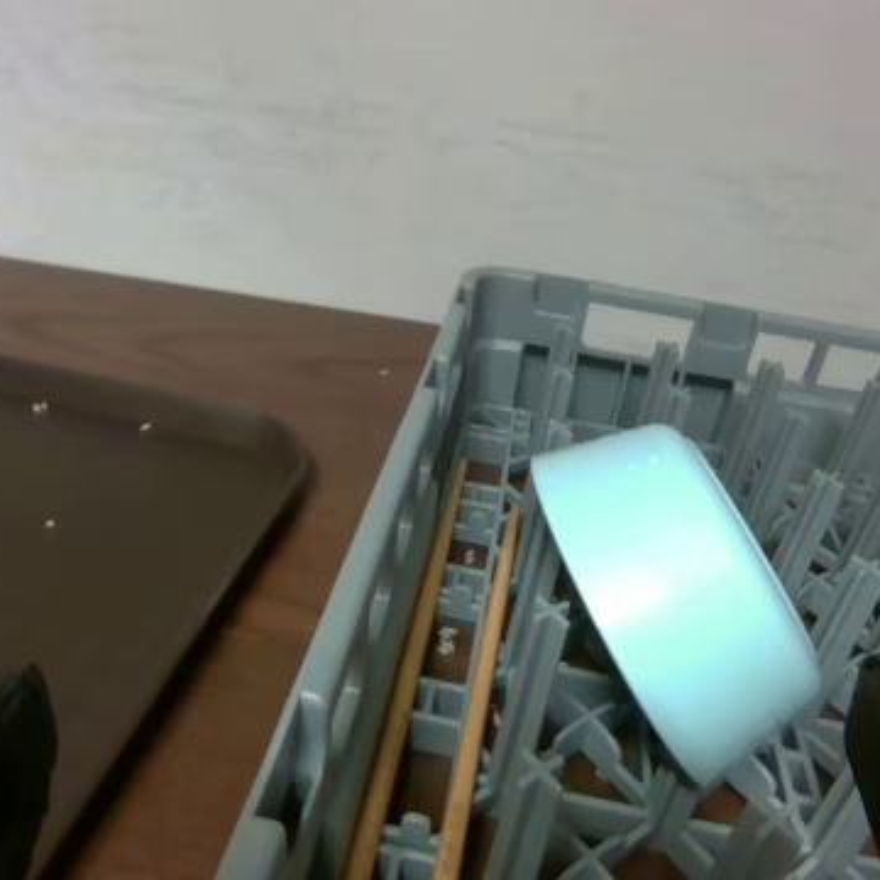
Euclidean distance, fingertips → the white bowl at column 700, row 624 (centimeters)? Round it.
Around 14 centimeters, I'd say.
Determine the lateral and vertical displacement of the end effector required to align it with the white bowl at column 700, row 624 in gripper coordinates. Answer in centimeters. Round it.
It's 7 centimeters to the right and 6 centimeters down in the gripper's frame.
